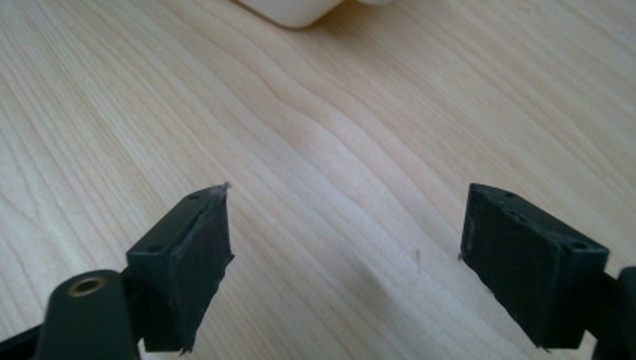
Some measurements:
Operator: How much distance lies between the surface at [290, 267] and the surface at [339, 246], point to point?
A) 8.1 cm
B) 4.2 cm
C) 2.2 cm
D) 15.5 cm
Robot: C) 2.2 cm
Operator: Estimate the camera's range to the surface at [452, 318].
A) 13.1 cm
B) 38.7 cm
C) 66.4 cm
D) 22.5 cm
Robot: A) 13.1 cm
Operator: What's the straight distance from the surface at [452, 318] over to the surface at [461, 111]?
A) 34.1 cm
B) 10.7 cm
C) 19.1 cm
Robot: B) 10.7 cm
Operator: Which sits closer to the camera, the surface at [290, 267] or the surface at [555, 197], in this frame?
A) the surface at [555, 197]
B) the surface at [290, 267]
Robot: B) the surface at [290, 267]
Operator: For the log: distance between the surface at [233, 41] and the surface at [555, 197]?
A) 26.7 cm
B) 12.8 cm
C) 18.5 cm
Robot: C) 18.5 cm
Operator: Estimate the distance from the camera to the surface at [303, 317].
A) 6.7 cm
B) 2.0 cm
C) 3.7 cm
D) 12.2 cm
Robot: D) 12.2 cm
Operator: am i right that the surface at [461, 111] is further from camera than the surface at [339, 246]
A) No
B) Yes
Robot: B) Yes
